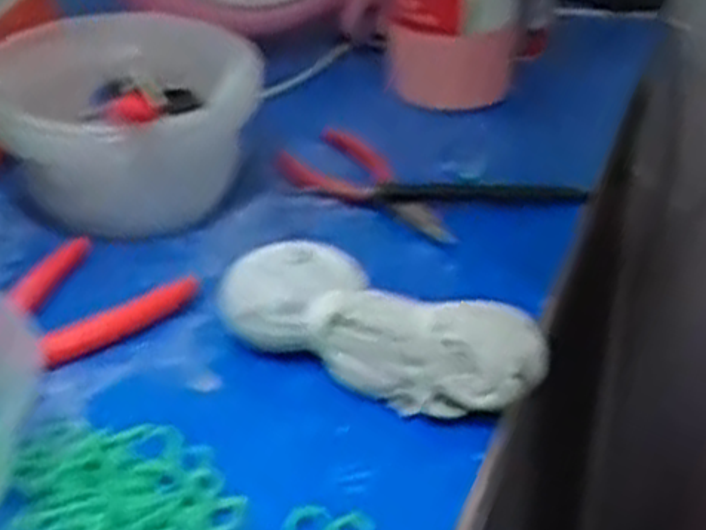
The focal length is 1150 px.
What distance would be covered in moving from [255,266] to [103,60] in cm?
15.7

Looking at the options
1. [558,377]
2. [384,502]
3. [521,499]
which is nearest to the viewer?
[384,502]

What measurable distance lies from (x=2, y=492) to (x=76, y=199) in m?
0.19

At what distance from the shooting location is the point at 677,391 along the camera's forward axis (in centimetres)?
95.8

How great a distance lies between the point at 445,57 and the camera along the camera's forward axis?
679 mm

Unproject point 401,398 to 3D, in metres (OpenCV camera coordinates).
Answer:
(0.019, 0.053, 0.456)

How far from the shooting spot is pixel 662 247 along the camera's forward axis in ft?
3.26

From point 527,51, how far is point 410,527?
43.5 cm

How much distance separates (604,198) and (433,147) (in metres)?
0.27

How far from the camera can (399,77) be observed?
0.72 metres

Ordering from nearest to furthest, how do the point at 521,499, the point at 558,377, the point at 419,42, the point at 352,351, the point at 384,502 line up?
the point at 384,502 → the point at 352,351 → the point at 419,42 → the point at 558,377 → the point at 521,499

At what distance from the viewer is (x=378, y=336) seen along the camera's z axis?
456 mm

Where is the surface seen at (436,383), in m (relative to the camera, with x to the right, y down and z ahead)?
(0.033, 0.046, 0.446)

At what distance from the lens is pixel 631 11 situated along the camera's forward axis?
32.05 inches

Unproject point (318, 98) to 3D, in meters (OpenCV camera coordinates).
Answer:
(-0.023, -0.110, 0.759)

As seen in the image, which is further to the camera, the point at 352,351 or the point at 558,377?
the point at 558,377

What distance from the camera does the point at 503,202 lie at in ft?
1.90

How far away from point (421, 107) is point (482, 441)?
12.17 inches

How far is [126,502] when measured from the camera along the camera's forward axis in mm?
410

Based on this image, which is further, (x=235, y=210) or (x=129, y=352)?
(x=235, y=210)

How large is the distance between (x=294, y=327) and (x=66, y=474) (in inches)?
4.32

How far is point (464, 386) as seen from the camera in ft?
1.45

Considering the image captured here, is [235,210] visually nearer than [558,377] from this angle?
Yes
